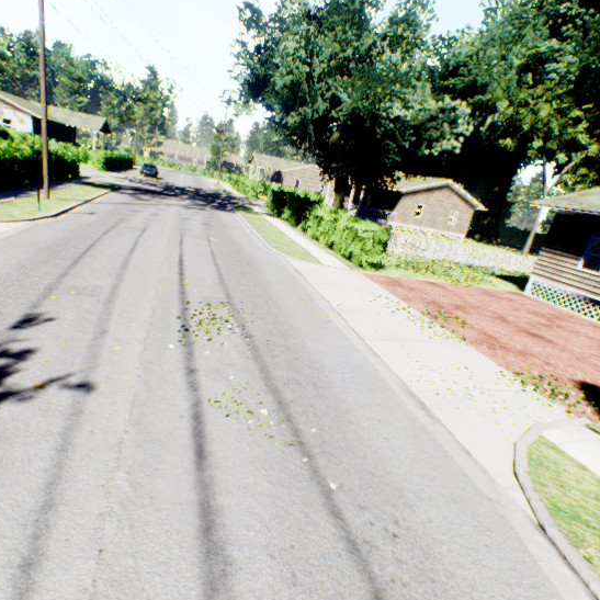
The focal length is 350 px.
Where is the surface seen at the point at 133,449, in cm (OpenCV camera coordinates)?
(-191, 171, 403)

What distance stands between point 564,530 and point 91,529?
5.00 m

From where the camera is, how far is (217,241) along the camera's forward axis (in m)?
15.9

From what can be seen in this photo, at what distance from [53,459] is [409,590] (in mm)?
3740

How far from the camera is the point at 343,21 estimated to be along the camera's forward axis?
16.4 meters

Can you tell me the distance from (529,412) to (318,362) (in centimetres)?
404

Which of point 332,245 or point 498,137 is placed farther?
point 498,137

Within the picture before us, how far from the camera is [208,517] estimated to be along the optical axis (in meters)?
3.43

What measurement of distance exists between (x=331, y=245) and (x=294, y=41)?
33.9ft

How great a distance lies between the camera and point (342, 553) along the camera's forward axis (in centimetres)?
334

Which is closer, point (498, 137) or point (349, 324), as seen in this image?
point (349, 324)

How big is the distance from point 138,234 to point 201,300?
7.28m

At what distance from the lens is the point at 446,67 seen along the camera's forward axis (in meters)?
44.5

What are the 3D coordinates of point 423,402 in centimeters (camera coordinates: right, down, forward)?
(220, 180, 620)

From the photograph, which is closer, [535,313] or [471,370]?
[471,370]

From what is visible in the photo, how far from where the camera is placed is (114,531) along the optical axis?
10.3 feet

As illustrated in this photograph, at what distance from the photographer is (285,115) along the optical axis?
1783 centimetres

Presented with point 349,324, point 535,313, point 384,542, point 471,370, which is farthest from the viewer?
point 535,313

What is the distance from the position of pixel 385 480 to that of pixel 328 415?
129 centimetres

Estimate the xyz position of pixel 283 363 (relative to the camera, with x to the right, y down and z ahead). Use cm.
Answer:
(-30, 119, 655)

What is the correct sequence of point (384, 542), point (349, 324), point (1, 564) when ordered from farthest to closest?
point (349, 324)
point (384, 542)
point (1, 564)

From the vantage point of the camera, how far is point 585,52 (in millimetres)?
33395

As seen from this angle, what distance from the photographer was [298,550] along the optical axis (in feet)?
10.8
